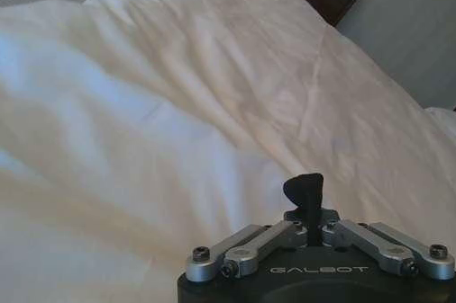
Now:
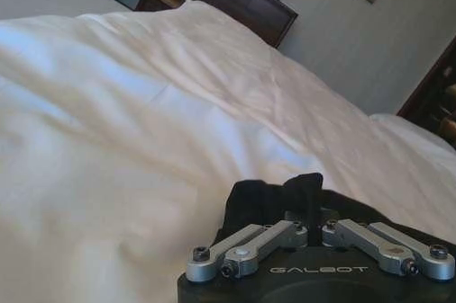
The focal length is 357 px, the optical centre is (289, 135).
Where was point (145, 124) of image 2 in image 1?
[119, 157]
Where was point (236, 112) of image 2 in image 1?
[243, 136]
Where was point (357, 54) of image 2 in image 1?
[426, 34]
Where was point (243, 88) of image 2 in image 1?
[272, 89]
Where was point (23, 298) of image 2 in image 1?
out of view
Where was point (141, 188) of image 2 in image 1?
[71, 268]
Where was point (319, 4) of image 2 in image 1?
out of view
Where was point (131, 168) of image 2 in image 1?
[70, 233]
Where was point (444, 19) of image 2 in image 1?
out of view
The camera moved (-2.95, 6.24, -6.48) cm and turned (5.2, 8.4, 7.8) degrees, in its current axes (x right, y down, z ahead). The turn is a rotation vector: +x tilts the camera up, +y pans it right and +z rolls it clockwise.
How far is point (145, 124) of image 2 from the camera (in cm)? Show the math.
Match in image 1: (119, 157)
Lens distortion: small
Corrected for the turn = (119, 157) rotated by (-5.2, -8.4, -7.8) degrees = (54, 222)
Disparity in y = 222 − 124 = 98 px
Pixels from centre = 222 − 135 = 87 px
Depth = (focal length × move down − pixels from centre × move ahead) / disparity = (357 × 6.24 − 87 × (-6.48)) / 98 = (2227.68 − (-563.76)) / 98 = 2791.44 / 98 = 28.5 cm
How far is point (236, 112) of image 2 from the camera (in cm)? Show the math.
Match in image 1: (243, 136)
Lens distortion: small
Corrected for the turn = (243, 136) rotated by (-5.2, -8.4, -7.8) degrees = (191, 179)
Disparity in y = 179 − 112 = 67 px
Pixels from centre = 179 − 135 = 44 px
Depth = (focal length × move down − pixels from centre × move ahead) / disparity = (357 × 6.24 − 44 × (-6.48)) / 67 = (2227.68 − (-285.12)) / 67 = 2512.8 / 67 = 37.5 cm
